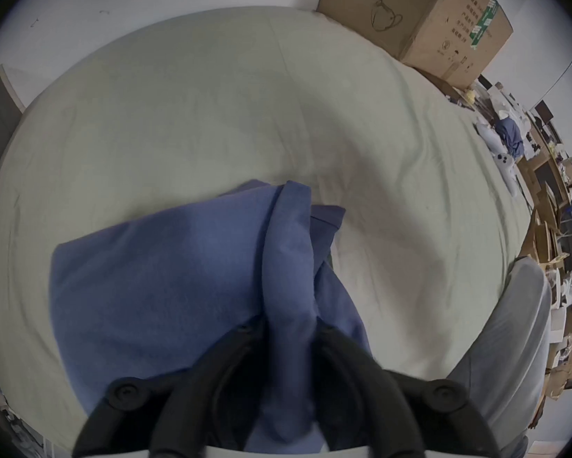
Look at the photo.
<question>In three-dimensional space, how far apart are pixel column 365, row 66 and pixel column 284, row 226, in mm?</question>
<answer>401 mm</answer>
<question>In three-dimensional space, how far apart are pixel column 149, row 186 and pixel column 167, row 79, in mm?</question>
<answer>198 mm</answer>
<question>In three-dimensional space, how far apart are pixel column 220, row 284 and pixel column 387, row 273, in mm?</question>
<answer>139 mm</answer>
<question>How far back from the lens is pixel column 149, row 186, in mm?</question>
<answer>149 mm</answer>
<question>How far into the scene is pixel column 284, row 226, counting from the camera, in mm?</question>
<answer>135 mm</answer>
